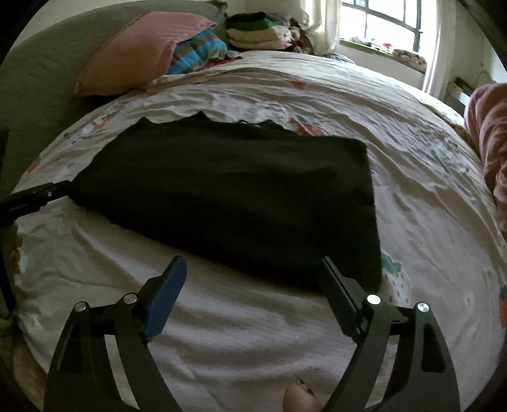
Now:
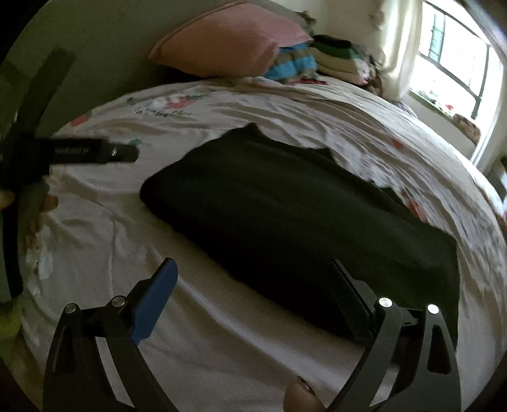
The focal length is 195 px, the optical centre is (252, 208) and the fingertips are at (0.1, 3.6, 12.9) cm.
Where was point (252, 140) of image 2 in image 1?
[141, 130]
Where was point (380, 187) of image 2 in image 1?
[256, 123]
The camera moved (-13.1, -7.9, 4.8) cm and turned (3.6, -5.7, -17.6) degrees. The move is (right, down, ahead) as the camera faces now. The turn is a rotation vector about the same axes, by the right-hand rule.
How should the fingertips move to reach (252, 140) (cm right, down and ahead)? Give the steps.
Match in image 1: (141, 130)
Lens distortion: too large to triangulate
Depth by eye ~ 29.2 cm
Right of the camera ~ 0.0 cm
Down from the camera ~ -10.6 cm
Offset = (right, down, depth) - fingertips = (0.0, -10.6, 29.2) - (0.1, 3.6, 12.9) = (-0.1, -14.2, 16.3) cm
Is that point where the fingertips would close? no
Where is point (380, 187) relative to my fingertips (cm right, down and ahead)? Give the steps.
Match in image 1: (256, 123)
Lens distortion: too large to triangulate
Depth by eye ~ 27.1 cm
Right of the camera ~ 21.3 cm
Down from the camera ~ -3.5 cm
Offset = (right, down, depth) - fingertips = (21.3, -3.5, 27.1) - (0.1, 3.6, 12.9) = (21.2, -7.1, 14.2) cm
Is that point where the fingertips would close? no
